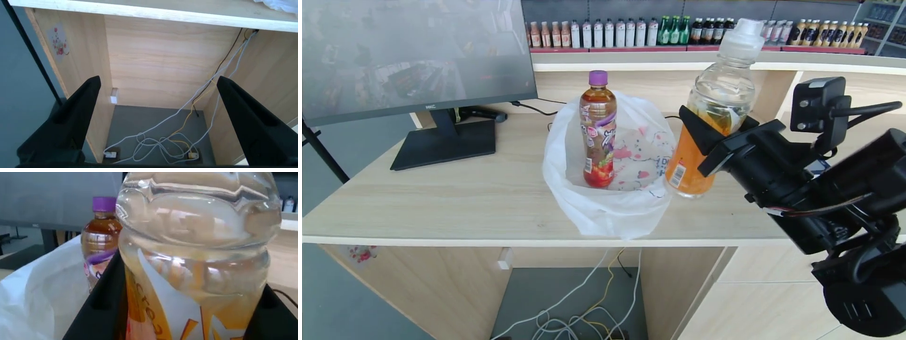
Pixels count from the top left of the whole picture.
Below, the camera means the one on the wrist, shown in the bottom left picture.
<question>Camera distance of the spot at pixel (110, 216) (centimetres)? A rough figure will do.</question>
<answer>Estimated at 26 centimetres.</answer>
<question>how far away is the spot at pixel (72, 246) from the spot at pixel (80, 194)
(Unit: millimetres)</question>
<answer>302 millimetres</answer>
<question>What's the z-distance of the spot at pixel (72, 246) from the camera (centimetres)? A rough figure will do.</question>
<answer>Estimated at 31 centimetres.</answer>
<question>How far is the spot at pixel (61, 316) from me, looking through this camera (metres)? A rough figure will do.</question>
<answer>Roughly 0.34 metres from the viewpoint.</answer>
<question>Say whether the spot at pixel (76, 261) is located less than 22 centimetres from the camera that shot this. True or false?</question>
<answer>False.</answer>
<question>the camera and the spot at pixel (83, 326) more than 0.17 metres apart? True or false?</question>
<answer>False.</answer>
